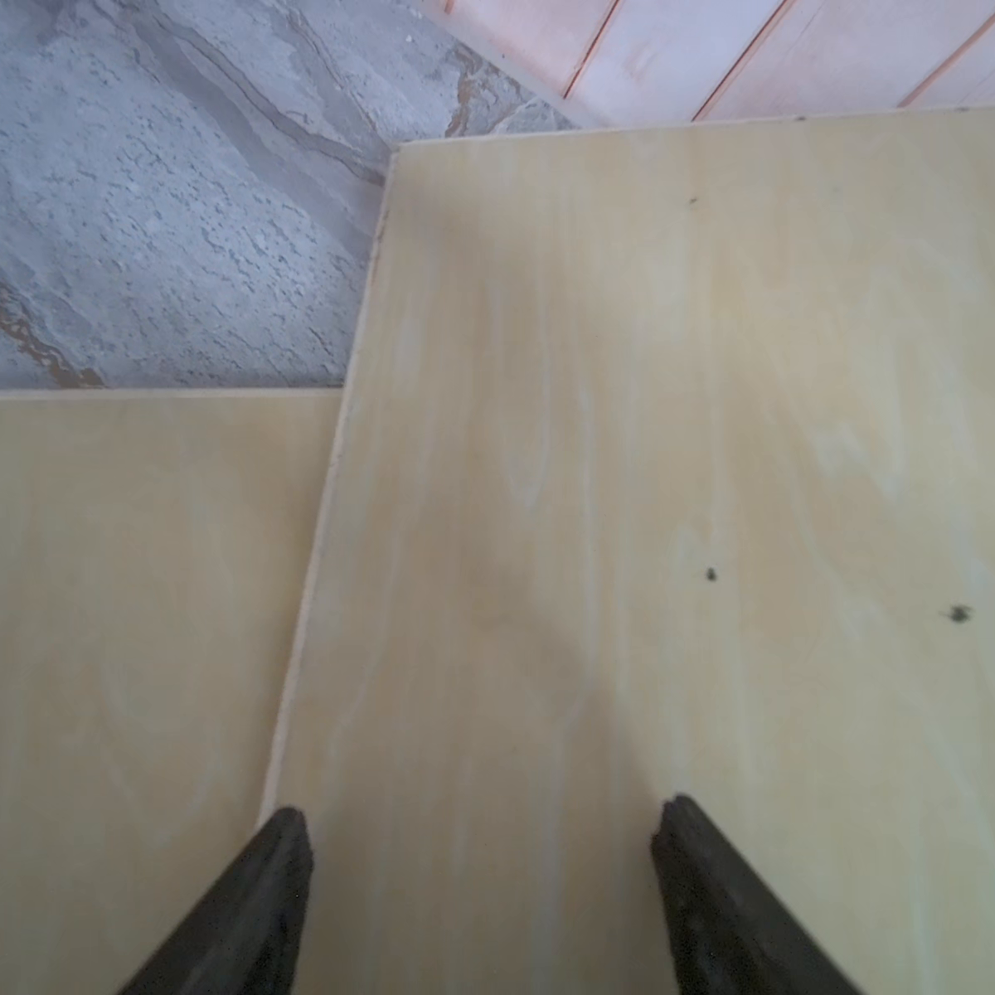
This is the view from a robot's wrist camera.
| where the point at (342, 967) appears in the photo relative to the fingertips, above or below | below |
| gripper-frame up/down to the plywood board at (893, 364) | 58mm up |
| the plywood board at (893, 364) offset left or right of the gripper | 95mm right |
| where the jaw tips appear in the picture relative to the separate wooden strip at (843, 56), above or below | below |
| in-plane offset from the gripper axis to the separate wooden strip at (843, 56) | 158mm right / 144mm up |
